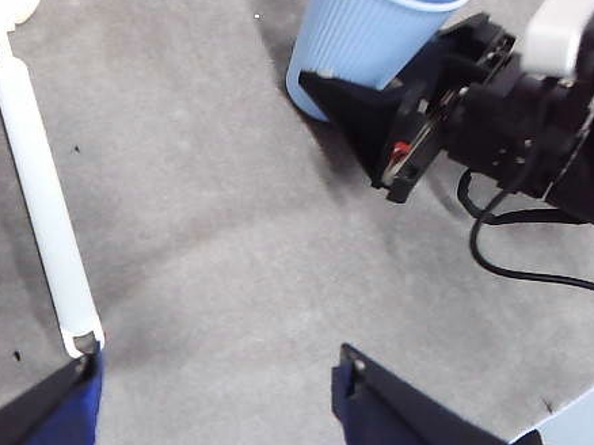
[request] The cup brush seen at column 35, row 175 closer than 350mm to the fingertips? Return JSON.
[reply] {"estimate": true}
